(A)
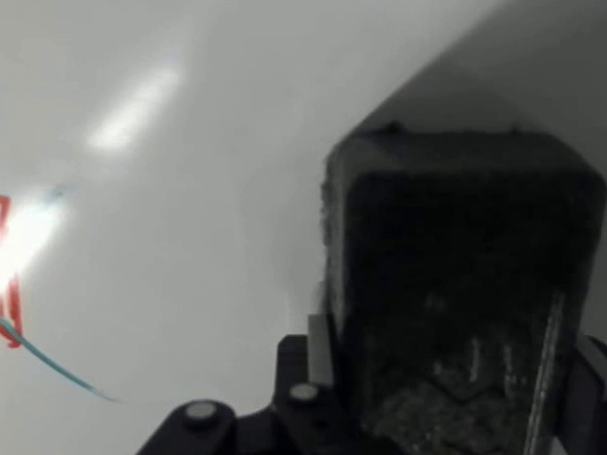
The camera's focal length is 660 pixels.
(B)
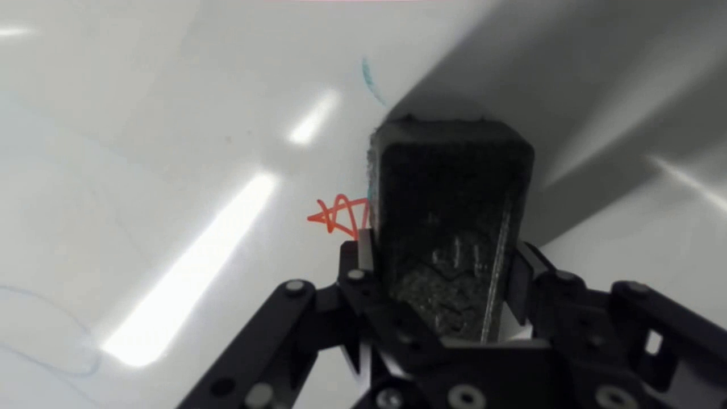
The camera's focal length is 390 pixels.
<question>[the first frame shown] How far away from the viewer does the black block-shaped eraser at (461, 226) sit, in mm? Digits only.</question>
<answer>125</answer>
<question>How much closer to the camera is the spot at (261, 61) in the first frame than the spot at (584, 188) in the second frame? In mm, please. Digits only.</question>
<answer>23</answer>
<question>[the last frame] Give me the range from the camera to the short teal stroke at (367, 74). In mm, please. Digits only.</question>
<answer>152</answer>
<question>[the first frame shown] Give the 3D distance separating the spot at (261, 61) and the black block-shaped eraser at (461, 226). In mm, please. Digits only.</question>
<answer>54</answer>
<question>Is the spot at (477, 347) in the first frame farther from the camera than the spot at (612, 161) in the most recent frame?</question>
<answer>no</answer>
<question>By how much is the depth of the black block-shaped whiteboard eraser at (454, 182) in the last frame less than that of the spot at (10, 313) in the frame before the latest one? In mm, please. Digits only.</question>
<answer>34</answer>
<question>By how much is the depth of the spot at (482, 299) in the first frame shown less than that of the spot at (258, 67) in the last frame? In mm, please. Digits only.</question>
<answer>24</answer>
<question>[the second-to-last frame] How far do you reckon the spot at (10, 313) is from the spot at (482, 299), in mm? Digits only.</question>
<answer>114</answer>
